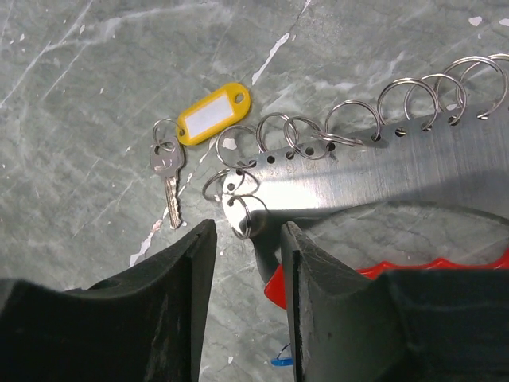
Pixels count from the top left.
Input: Tell me if the yellow label @ <213, 114> would slide into a 3.9cm opening without touching the sides.
A. Yes
B. No
Output: A. Yes
Input: For this image, determine the depth of the silvery key @ <169, 179>.
A. 28.6cm
B. 18.5cm
Output: B. 18.5cm
Input: Estimate depth: the yellow label @ <213, 114>.
A. 8.3cm
B. 70.4cm
C. 34.6cm
D. 17.0cm
Output: D. 17.0cm
